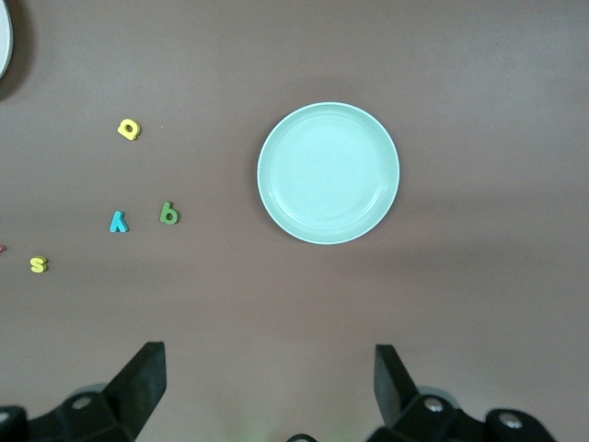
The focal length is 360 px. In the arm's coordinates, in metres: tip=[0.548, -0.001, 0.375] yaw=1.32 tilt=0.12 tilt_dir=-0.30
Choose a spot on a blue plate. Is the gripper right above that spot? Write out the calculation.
Blue plate: pixel (328, 165)
Spot straight below the gripper: (288, 203)
Offset right in the image ≈ 0.058 m
Offset up in the image ≈ 0.055 m
Image right, in the arm's axes = (cos(yaw), sin(yaw)) = (cos(1.32), sin(1.32)) = (0.248, 0.969)
Image up, in the arm's axes = (-sin(yaw), cos(yaw)) = (-0.969, 0.248)
Move = offset right × image right + offset up × image up = 0.058 × (0.248, 0.969) + 0.055 × (-0.969, 0.248) = (-0.039, 0.070) m
New position = tip + move = (0.548, -0.001) + (-0.039, 0.070) = (0.509, 0.069) m
Distance to move = √((-0.039)² + 0.070²) = 0.080 m
Lined up (within 0.02 m)? 0.080 ≥ 0.02, so no
